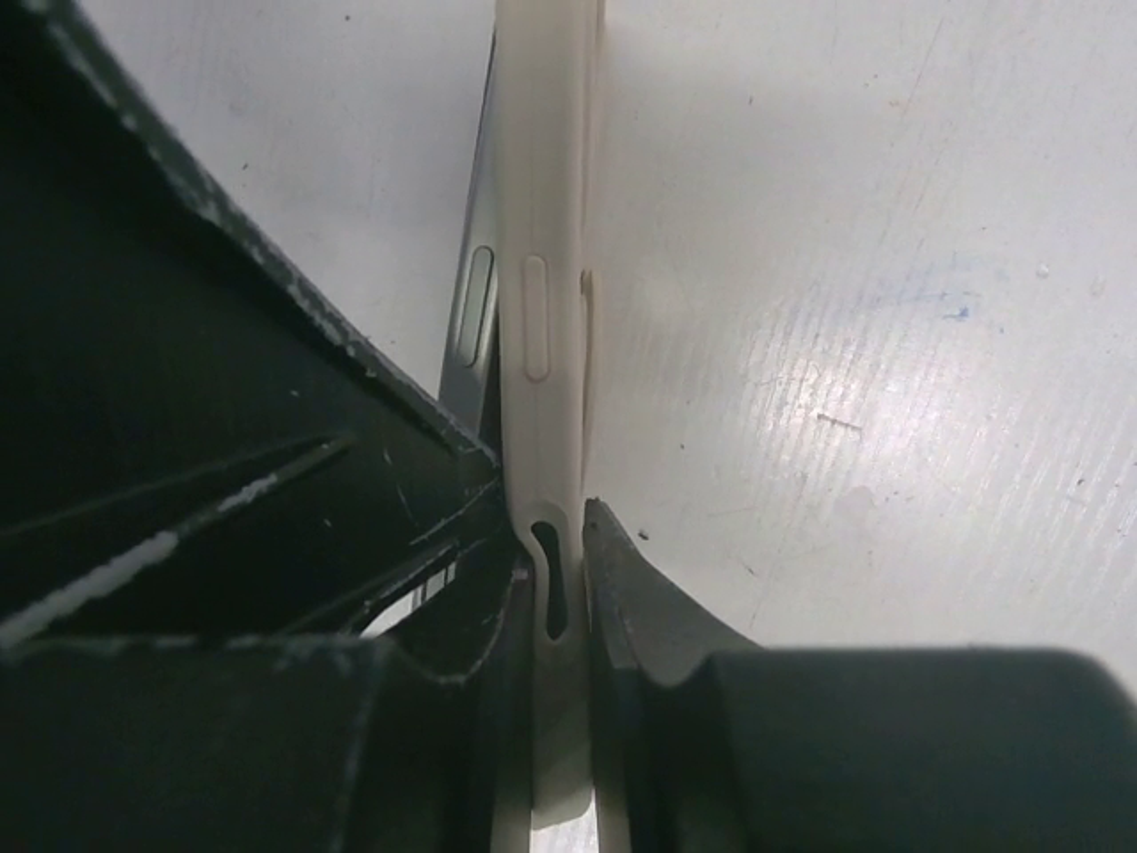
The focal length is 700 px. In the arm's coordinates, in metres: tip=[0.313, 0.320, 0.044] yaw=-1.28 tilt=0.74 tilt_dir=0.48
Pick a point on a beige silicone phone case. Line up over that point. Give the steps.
Beige silicone phone case: pixel (546, 36)
Spot straight below the gripper: (585, 484)
Offset right in the picture ≈ 0.006 m (measured in the arm's xy plane; from this camera angle, the point appears left of the landing spot)
Offset up in the picture ≈ 0.080 m
Picture right, in the arm's axes = (cos(yaw), sin(yaw)) = (cos(-1.28), sin(-1.28)) = (0.287, -0.958)
Picture up, in the arm's axes = (-sin(yaw), cos(yaw)) = (0.958, 0.287)
Move = offset right · picture right + offset up · picture up = 0.006 · (0.287, -0.958) + 0.080 · (0.958, 0.287) = (0.078, 0.017) m
Target = tip + move = (0.313, 0.320) + (0.078, 0.017) = (0.391, 0.337) m
Length of the move = √(0.078² + 0.017²) = 0.080 m
Lined up already (within 0.02 m)? 0.080 ≥ 0.02, so no
